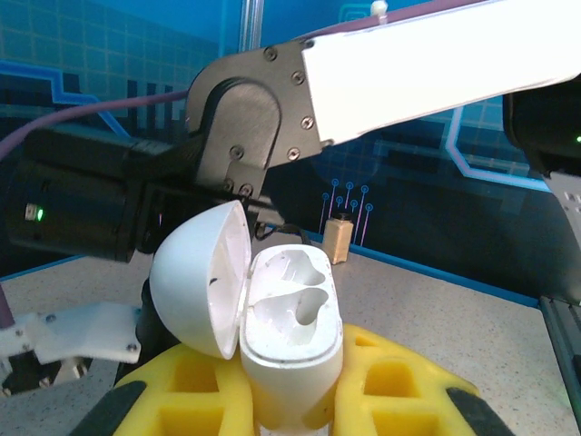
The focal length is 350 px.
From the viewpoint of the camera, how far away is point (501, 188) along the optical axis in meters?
0.68

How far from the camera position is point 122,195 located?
7.16 inches

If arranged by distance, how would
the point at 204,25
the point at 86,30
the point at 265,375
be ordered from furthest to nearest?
the point at 204,25, the point at 86,30, the point at 265,375

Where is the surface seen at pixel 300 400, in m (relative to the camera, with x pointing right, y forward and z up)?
(0.002, 0.063, -0.033)

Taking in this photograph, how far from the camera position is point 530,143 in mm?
271

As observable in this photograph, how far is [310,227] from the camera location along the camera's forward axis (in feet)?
2.95

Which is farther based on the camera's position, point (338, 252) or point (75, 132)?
point (338, 252)

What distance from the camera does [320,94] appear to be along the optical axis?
0.595 ft

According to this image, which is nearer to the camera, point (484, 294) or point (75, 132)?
point (75, 132)

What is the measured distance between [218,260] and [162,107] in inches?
28.48

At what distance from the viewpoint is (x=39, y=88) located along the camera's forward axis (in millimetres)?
513

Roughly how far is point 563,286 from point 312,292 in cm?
78.4

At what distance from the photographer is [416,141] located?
73.8cm

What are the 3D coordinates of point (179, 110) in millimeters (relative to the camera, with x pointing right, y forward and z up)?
(-237, 751, 228)

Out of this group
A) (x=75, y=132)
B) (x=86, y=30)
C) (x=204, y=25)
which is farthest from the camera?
(x=204, y=25)

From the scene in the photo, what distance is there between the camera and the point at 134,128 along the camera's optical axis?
66.9 cm

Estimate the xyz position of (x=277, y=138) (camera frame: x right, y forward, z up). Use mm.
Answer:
(-7, 181, 40)

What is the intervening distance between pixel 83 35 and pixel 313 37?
532 millimetres

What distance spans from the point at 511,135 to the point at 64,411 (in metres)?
0.45

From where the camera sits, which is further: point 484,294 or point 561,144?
point 484,294

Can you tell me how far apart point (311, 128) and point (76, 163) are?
121 mm

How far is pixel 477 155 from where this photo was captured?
688mm

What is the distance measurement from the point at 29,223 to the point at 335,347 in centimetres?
17.4
